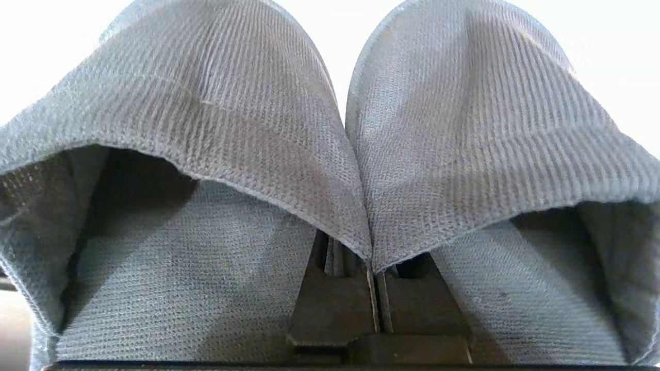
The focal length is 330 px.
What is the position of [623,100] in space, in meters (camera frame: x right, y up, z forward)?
(0.408, 0.118, 0.461)

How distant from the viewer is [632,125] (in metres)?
0.469

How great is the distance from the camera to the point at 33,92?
0.458 m

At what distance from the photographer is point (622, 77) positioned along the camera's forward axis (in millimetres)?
454

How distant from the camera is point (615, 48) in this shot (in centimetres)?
44.5

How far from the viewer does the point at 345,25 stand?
438 mm

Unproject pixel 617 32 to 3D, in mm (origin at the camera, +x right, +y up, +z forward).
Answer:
(379, 202, 439)

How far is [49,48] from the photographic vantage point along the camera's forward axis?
44.5 cm

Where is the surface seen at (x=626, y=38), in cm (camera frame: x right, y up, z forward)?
(39.4, 19.5, 44.1)

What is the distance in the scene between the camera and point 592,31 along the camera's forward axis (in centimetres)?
43.8

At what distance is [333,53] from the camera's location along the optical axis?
0.446m

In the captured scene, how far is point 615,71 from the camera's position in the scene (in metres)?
0.452
